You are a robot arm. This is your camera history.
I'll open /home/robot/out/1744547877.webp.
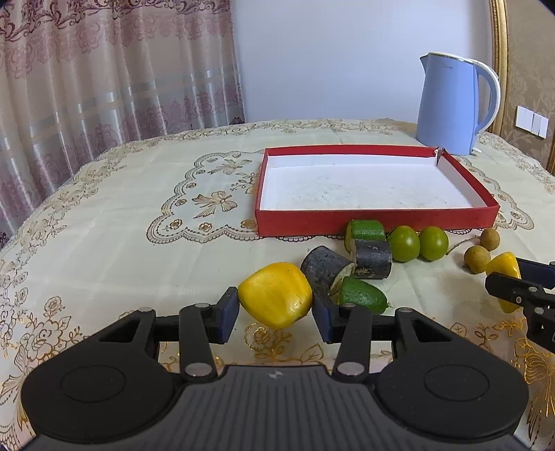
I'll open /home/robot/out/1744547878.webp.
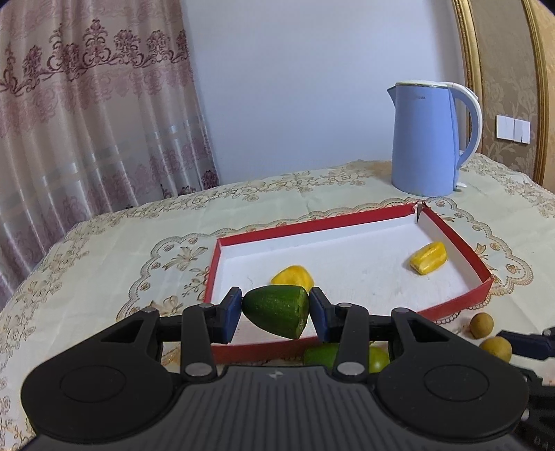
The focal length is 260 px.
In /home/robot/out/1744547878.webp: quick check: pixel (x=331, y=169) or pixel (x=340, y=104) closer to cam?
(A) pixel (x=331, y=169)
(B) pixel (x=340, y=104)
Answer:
A
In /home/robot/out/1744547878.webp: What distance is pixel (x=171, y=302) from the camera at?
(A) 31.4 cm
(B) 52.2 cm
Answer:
A
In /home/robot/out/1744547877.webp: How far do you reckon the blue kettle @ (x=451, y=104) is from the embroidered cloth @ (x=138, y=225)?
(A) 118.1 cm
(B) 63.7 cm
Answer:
B
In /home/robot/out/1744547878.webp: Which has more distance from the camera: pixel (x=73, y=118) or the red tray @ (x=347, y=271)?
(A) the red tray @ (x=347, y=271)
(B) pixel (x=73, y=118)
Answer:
B
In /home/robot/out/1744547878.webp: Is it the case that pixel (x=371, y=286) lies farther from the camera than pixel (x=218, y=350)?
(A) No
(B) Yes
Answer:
B
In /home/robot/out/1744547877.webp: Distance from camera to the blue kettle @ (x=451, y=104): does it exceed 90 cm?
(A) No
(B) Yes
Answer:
A
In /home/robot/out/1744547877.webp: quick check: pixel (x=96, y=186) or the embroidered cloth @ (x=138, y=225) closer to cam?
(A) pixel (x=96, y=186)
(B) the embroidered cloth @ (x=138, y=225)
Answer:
B
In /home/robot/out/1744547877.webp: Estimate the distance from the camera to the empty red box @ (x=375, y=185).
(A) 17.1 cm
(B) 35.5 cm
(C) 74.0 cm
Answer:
B
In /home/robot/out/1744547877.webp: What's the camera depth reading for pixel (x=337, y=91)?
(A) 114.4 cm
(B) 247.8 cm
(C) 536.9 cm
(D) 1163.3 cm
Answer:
A
